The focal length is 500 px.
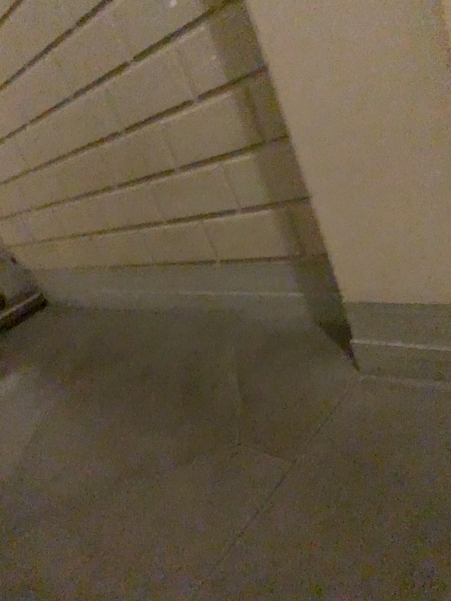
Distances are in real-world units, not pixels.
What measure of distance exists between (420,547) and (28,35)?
312cm

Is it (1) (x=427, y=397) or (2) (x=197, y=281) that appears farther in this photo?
(2) (x=197, y=281)

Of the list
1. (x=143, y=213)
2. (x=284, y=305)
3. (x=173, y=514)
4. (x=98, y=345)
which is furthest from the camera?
(x=98, y=345)

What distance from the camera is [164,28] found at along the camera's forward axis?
7.18 feet

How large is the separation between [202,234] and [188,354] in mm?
685

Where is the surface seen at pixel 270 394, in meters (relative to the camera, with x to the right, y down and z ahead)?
(0.20, 0.44, 2.17)

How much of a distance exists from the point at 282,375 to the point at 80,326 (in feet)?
7.44

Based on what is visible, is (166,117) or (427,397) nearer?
(427,397)

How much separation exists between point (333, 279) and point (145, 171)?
1.40 meters

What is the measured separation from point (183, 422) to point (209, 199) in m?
1.15

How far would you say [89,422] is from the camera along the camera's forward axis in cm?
256

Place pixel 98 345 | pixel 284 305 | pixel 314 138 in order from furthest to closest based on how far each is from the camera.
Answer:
pixel 98 345, pixel 284 305, pixel 314 138

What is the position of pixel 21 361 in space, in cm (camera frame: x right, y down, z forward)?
(-155, 51, 380)

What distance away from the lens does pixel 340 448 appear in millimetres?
1709

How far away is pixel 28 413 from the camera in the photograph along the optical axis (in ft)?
9.68

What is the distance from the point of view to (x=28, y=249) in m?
4.47

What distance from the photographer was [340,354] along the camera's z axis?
2.23m

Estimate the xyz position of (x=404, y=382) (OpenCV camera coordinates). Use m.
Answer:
(0.67, 0.33, 1.86)

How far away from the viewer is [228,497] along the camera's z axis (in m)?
1.71

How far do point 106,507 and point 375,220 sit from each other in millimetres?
1447

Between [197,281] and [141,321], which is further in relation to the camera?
[141,321]

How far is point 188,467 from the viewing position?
1.94 metres

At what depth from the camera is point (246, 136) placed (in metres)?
2.23
